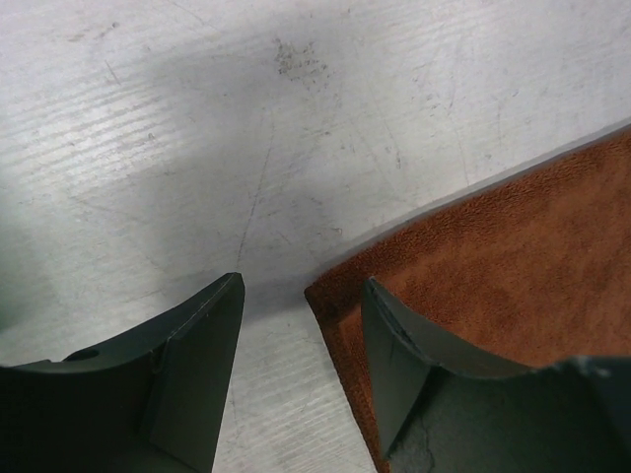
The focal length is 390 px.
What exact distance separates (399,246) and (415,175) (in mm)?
32

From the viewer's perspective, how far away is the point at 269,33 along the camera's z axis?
13.4 centimetres

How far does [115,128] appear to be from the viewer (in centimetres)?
13.1

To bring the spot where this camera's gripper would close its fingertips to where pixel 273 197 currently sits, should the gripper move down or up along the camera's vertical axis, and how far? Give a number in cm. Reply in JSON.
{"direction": "up", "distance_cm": 3.4}

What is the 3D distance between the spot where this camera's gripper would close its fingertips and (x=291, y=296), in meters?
0.020

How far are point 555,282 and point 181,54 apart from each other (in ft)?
0.662

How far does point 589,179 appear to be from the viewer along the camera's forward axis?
18.6cm

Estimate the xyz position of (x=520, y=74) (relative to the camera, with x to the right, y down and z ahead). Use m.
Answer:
(0.088, -0.071, 0.164)

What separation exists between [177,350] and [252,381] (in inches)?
4.01

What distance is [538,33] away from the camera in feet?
0.526

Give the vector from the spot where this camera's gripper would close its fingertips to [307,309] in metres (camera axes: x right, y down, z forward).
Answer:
(0.002, 0.013, 0.022)

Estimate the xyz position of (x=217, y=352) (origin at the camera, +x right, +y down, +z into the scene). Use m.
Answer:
(-0.029, 0.033, 0.115)

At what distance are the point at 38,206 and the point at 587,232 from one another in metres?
0.242

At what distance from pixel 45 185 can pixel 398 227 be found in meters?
0.136

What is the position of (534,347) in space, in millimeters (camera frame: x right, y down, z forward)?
(120, 58, 209)

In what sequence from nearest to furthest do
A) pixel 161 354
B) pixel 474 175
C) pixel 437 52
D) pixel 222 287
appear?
pixel 161 354 → pixel 222 287 → pixel 437 52 → pixel 474 175

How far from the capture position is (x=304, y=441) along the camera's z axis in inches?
7.65

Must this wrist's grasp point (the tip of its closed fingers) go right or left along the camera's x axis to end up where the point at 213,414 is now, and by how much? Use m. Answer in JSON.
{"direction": "left", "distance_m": 0.024}

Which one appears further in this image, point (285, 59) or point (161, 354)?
point (285, 59)

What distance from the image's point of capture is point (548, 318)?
0.205 m

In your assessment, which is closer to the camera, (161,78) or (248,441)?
(161,78)

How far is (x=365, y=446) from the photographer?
206mm

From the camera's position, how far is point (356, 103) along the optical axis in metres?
0.150

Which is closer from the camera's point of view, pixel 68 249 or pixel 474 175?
pixel 68 249

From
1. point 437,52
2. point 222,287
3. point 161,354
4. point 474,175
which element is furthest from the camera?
point 474,175

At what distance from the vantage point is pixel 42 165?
5.07 inches

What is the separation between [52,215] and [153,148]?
4.2cm
